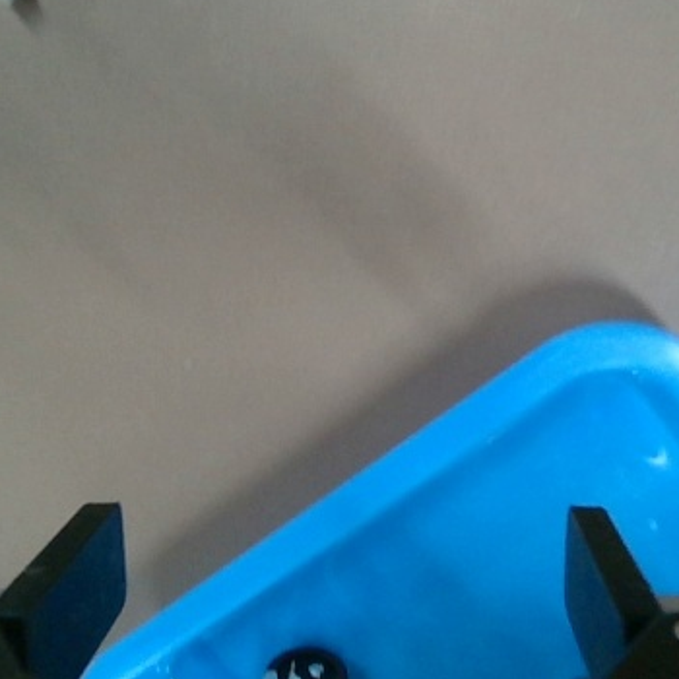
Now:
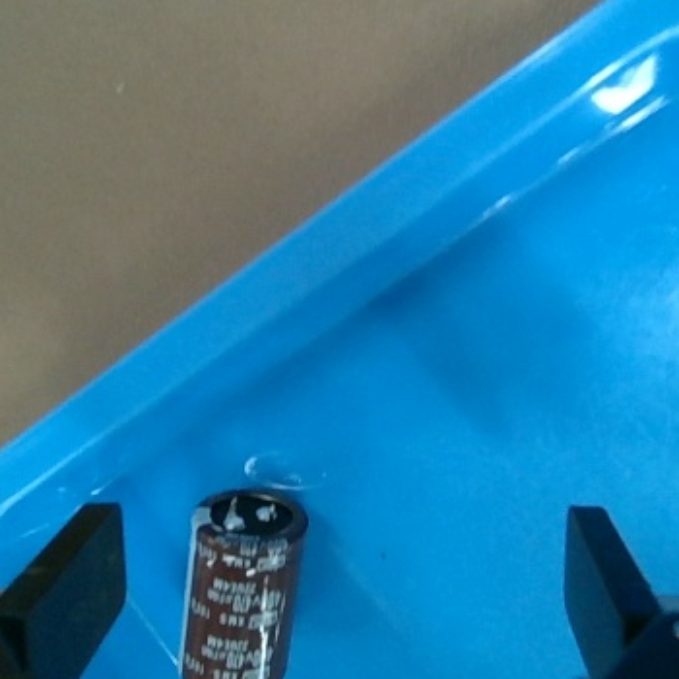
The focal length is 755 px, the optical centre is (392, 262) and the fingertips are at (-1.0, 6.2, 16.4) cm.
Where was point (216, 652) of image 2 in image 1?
out of view
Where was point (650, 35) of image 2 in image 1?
[571, 370]
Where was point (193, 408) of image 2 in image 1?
[262, 601]
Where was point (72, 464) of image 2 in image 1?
[170, 651]
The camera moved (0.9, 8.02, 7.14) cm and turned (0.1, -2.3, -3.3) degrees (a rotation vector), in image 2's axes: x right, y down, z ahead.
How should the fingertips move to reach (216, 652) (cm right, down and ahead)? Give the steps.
Match in image 1: out of view, so can't triangulate
Depth ≈ 18.9 cm
Right of the camera ≈ -4.5 cm
Down from the camera ≈ 9.9 cm
Offset = (right, down, depth) − fingertips = (-4.5, 9.9, 18.9) − (-1.0, 6.2, 16.4) = (-3.5, 3.7, 2.5) cm
Between the fingers? no
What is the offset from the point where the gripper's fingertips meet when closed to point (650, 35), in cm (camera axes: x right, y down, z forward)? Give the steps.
Match in image 1: (571, 370)
Lens distortion: small
Without the rotation = (571, 370) rotated by (-0.1, 2.3, 3.3) degrees = (597, 384)
Shift in y = 384 − 35 = 349 px
Pixels from centre = 384 − 262 = 122 px
Depth = (focal length × move down − pixels from centre × move ahead) ÷ shift = (755 × 8.02 − 122 × 7.14) ÷ 349 = (6055.1 − 871.08) ÷ 349 = 5184.02 ÷ 349 = 14.9 cm
Right of the camera = (x − centre x) × depth ÷ focal length = (650 − 392) × 14.9 ÷ 755 = 5.1 cm
Down from the camera = (y − centre y) × depth ÷ focal length = (35 − 262) × 14.9 ÷ 755 = -4.5 cm
Offset = (right, down, depth) − fingertips = (5.1, -4.5, 14.9) − (-1.0, 6.2, 16.4) = (6.1, -10.7, -1.5) cm
Between the fingers? no
